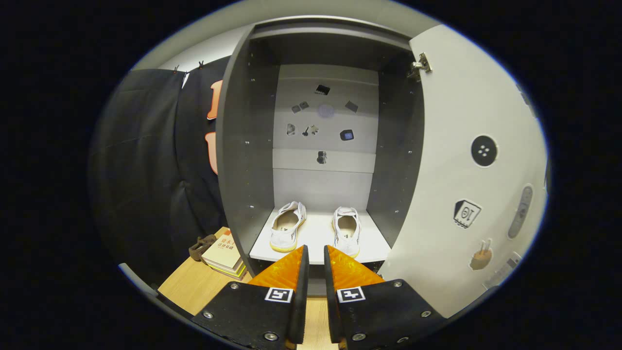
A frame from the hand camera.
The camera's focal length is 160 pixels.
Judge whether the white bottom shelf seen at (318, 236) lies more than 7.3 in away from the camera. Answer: Yes.
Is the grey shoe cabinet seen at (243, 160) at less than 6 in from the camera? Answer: No.
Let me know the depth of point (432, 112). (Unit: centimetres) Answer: 16.8 cm.
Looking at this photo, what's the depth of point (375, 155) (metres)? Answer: 0.494 m.
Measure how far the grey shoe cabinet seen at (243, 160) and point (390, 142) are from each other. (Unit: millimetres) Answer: 361 mm.
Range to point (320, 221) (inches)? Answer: 18.7 in.
